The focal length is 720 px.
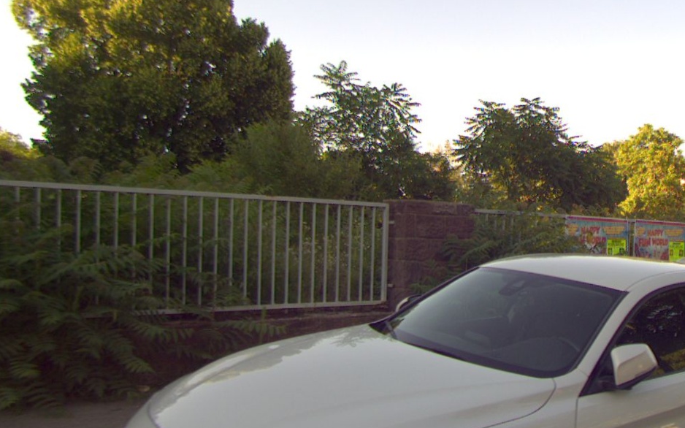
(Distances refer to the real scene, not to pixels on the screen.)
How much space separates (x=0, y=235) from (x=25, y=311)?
2.13 feet

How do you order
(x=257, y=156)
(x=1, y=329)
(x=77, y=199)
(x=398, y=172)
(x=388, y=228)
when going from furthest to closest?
(x=398, y=172), (x=257, y=156), (x=388, y=228), (x=77, y=199), (x=1, y=329)

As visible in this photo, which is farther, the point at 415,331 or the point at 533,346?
the point at 533,346

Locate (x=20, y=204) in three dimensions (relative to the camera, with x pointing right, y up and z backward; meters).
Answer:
(-2.39, 0.06, -6.08)

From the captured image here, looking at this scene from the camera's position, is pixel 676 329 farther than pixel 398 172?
No

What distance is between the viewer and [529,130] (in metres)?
21.9

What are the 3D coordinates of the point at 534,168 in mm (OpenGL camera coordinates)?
(5827, 1364, -21432)

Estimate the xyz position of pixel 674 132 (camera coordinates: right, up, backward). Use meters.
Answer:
(33.15, 8.04, -68.62)

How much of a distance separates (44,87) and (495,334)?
50358mm

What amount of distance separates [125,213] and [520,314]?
12.4ft

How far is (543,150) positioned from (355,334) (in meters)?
18.9

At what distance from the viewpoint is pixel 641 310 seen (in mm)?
3068

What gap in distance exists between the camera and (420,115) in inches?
927

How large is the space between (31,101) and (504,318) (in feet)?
168

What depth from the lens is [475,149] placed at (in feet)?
69.5

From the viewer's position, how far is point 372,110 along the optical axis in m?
22.8

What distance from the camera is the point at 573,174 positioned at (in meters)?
21.1

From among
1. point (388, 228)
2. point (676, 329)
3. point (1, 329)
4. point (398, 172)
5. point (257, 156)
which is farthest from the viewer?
point (398, 172)

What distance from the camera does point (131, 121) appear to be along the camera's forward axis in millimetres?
48093

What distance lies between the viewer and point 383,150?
950 inches

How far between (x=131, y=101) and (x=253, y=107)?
24.0ft

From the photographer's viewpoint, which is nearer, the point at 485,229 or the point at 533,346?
the point at 533,346

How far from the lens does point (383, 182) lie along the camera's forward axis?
77.5 ft
